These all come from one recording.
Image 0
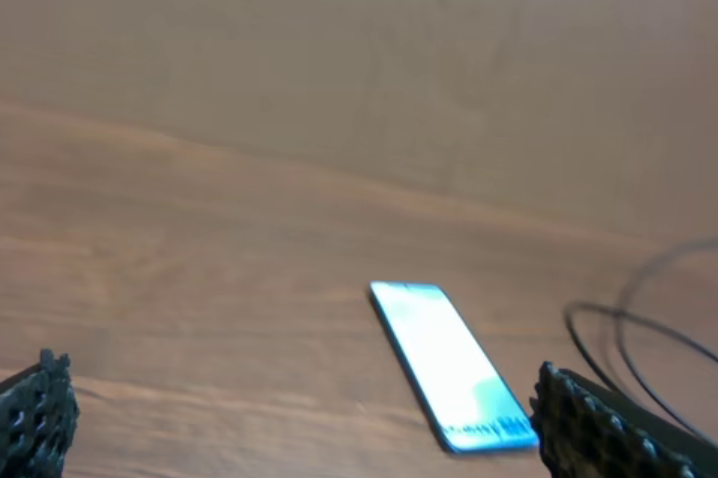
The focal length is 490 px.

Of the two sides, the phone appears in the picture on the right.
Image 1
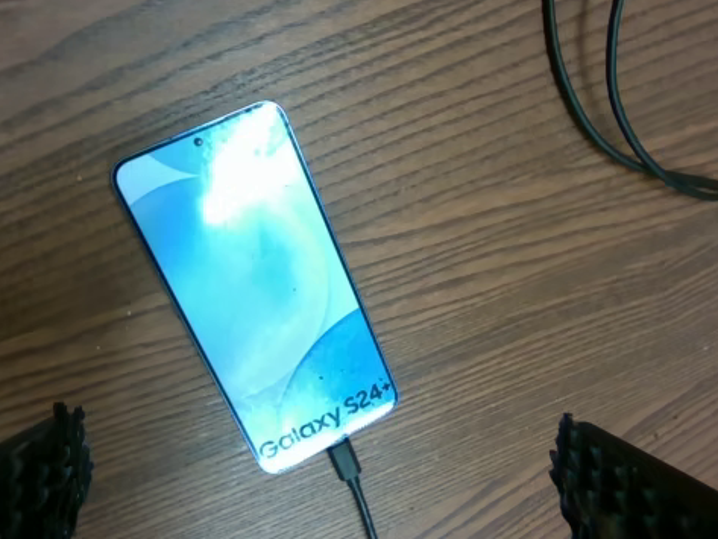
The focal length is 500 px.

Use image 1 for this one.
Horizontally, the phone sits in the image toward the left.
